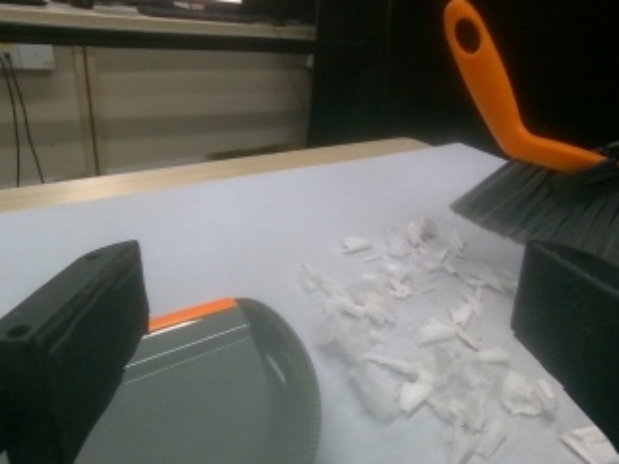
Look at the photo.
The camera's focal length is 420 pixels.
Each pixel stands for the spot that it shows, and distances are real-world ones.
The distance from the spot at (126, 55) to the spot at (192, 376) is 1400mm.
In this photo, of the spot at (422, 163) and the spot at (184, 84), the more distant one is the spot at (184, 84).
In the real scene, the spot at (426, 335) and the spot at (364, 362) are separated by 53mm, point to point.
The depth of the spot at (364, 362) is 250mm.
Checking the spot at (126, 55) against the spot at (426, 335), the farther from the camera turns out to be the spot at (126, 55).
The depth of the spot at (37, 269) is 281mm.
